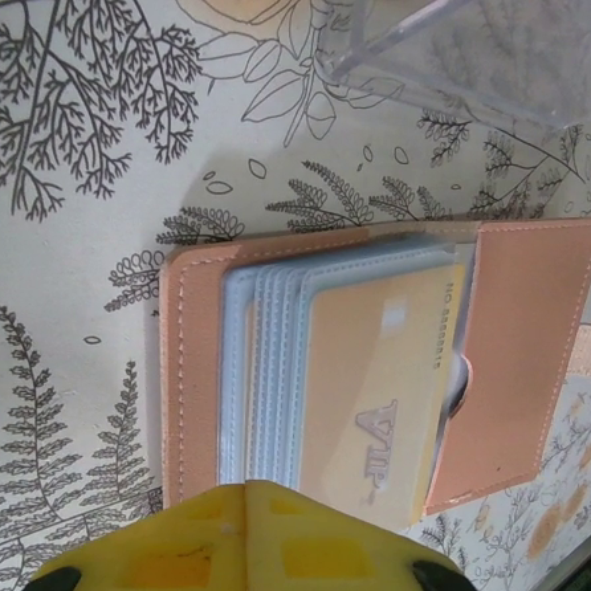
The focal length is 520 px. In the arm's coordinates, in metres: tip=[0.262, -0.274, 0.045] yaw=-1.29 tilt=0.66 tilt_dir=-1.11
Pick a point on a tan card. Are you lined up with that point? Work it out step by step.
Tan card: pixel (380, 334)
Going straight down, the gripper lands at: (176, 448)
Offset right in the picture ≈ 0.052 m
Offset up in the picture ≈ 0.016 m
Picture right, in the arm's axes = (cos(yaw), sin(yaw)) = (cos(-1.29), sin(-1.29)) = (0.277, -0.961)
Picture up, in the arm's axes = (-sin(yaw), cos(yaw)) = (0.961, 0.277)
Move = offset right × picture right + offset up × picture up = 0.052 × (0.277, -0.961) + 0.016 × (0.961, 0.277) = (0.030, -0.046) m
Target = tip + move = (0.262, -0.274) + (0.030, -0.046) = (0.292, -0.320) m
Length of the move = √(0.030² + (-0.046)²) = 0.055 m
Lined up (within 0.02 m)? 0.055 ≥ 0.02, so no
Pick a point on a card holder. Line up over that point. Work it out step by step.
Card holder: pixel (533, 270)
Going straight down, the gripper lands at: (176, 448)
Offset right in the picture ≈ 0.127 m
Offset up in the picture ≈ 0.021 m
Picture right, in the arm's axes = (cos(yaw), sin(yaw)) = (cos(-1.29), sin(-1.29)) = (0.277, -0.961)
Picture up, in the arm's axes = (-sin(yaw), cos(yaw)) = (0.961, 0.277)
Move = offset right × picture right + offset up × picture up = 0.127 × (0.277, -0.961) + 0.021 × (0.961, 0.277) = (0.055, -0.116) m
Target = tip + move = (0.262, -0.274) + (0.055, -0.116) = (0.317, -0.390) m
Length of the move = √(0.055² + (-0.116)²) = 0.128 m
Lined up before moving (within 0.02 m)? 0.128 ≥ 0.02, so no
